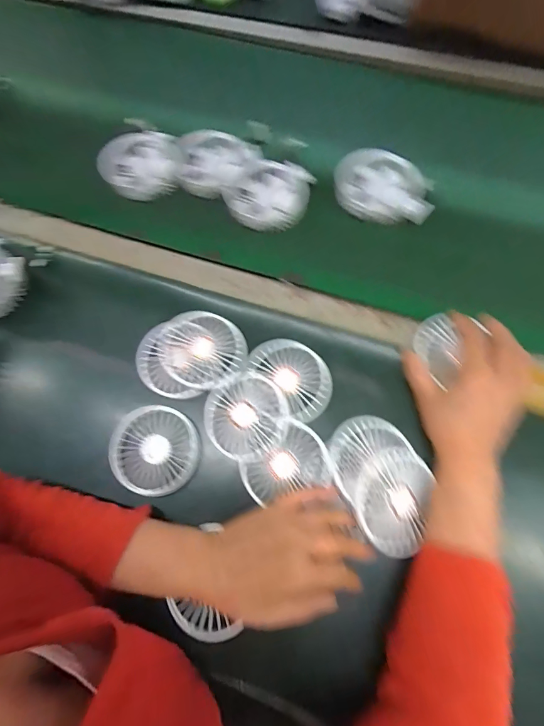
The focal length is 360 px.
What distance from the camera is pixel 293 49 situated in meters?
0.585

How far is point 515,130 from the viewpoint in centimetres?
53.6

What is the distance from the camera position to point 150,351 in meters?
0.404

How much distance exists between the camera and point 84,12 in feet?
2.064

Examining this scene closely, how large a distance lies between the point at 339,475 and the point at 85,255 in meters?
0.403

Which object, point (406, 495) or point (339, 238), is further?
point (339, 238)

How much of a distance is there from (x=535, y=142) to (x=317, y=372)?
49.4 centimetres

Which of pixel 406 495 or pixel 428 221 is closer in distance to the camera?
pixel 406 495

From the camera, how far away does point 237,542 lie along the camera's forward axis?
1.028 feet

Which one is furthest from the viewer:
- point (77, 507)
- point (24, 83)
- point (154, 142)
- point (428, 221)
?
point (24, 83)

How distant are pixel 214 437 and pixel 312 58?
62.5cm

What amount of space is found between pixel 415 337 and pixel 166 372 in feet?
0.905

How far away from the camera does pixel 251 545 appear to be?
0.309 m

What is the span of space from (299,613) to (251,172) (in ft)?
1.627

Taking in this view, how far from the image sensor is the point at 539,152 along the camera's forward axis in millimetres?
533

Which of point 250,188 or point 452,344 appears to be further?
point 250,188

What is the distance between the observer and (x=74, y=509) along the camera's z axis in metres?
0.320

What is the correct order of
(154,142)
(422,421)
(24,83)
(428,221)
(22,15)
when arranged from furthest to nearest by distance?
1. (22,15)
2. (24,83)
3. (154,142)
4. (428,221)
5. (422,421)

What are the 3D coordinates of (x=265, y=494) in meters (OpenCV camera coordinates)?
(-0.007, 0.131, 0.356)

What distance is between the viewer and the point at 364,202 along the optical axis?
0.452 metres

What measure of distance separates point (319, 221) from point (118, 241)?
26.4 cm

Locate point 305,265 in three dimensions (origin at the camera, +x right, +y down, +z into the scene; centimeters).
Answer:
(4.3, -12.5, 46.3)

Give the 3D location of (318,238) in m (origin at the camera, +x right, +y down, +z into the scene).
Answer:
(0.059, -0.160, 0.460)
